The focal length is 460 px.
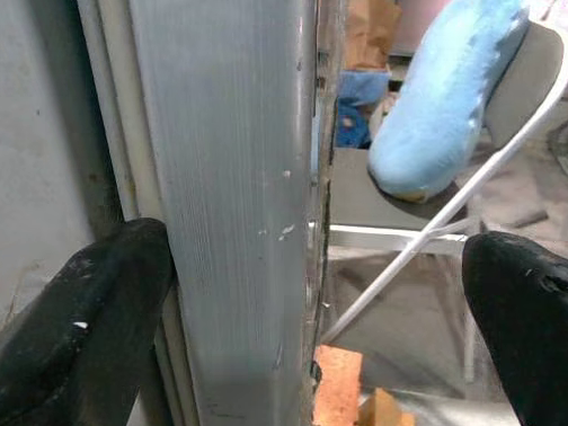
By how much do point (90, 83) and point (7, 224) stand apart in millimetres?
33

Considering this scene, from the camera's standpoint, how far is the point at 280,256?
94 millimetres

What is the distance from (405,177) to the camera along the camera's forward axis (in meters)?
0.845

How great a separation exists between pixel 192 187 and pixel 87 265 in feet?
0.076

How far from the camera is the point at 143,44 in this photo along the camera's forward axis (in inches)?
2.92

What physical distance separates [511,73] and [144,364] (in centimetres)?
85.9

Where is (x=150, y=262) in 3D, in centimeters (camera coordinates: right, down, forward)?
(-2.6, 1.0, 8.9)

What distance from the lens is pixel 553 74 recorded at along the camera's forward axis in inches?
27.22

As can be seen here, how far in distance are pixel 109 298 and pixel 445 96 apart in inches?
33.11

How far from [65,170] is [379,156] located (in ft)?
2.912

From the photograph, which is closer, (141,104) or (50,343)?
(50,343)

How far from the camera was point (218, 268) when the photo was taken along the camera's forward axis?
0.097 meters

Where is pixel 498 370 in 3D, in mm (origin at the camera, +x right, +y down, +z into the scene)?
(42, 31, 88)

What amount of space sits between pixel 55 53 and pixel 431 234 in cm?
77.4

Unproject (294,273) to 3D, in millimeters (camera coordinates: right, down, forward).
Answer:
(2, 13, 99)

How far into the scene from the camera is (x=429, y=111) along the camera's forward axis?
84.2 centimetres

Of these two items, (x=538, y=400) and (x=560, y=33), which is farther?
(x=560, y=33)

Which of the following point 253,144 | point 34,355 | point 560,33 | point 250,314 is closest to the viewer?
point 34,355

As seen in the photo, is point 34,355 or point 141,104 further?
point 141,104

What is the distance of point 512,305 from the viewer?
0.083 meters

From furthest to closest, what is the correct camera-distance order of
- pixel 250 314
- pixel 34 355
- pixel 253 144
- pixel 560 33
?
pixel 560 33, pixel 250 314, pixel 253 144, pixel 34 355

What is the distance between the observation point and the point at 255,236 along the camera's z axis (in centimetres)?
9.1

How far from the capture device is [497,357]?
8.9 centimetres
